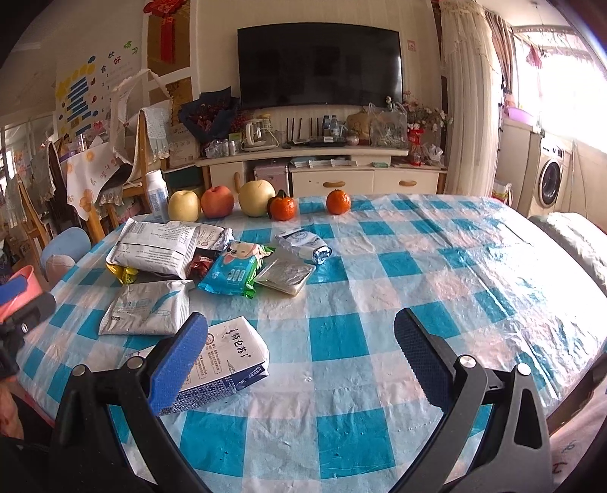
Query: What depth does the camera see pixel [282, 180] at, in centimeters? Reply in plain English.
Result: From the lens, pixel [282, 180] is about 145.2 cm away.
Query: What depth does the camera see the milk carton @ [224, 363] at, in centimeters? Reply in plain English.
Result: From the lens, the milk carton @ [224, 363] is about 16.7 cm away.
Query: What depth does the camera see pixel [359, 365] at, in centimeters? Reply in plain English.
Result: From the lens, pixel [359, 365] is about 19.2 cm away.
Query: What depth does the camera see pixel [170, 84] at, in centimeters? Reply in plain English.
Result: From the lens, pixel [170, 84] is about 130.2 cm away.
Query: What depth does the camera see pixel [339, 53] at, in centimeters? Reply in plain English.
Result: From the lens, pixel [339, 53] is about 123.6 cm away.
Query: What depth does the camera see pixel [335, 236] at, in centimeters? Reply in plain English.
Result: From the lens, pixel [335, 236] is about 40.1 cm away.
